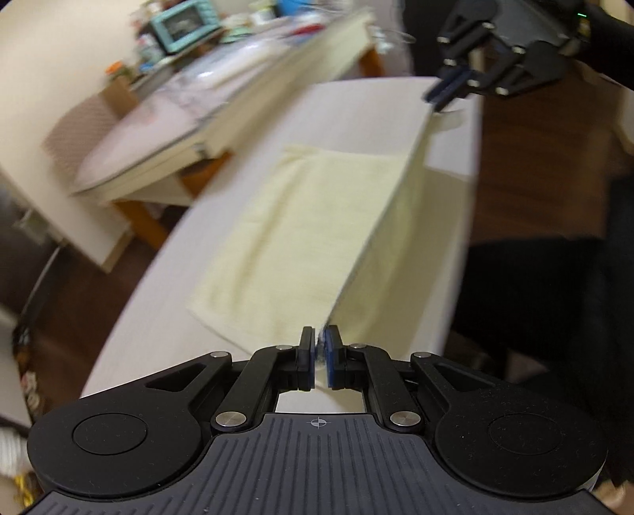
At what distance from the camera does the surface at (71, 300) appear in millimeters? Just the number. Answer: 1616
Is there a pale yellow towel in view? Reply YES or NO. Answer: YES
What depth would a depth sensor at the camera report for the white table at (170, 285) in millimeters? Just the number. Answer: 347
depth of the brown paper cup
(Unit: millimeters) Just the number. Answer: No brown paper cup in this image
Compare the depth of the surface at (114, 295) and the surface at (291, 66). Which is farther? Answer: surface at (114, 295)
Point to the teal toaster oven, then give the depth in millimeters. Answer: (184, 23), 1257 mm
